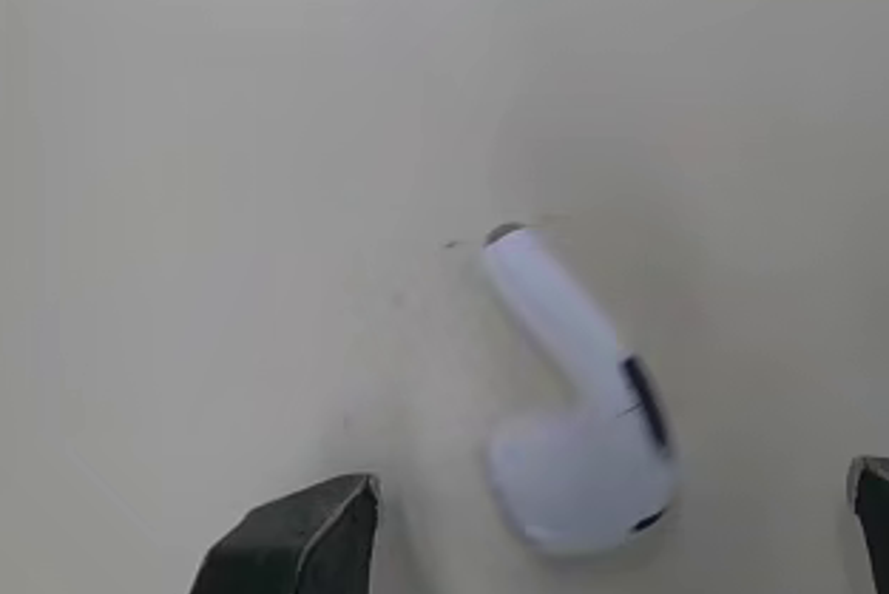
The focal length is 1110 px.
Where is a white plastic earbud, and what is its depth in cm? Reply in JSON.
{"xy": [586, 476], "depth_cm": 10.3}
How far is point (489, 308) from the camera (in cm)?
10.4
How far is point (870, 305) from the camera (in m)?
0.104
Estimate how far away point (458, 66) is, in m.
0.103
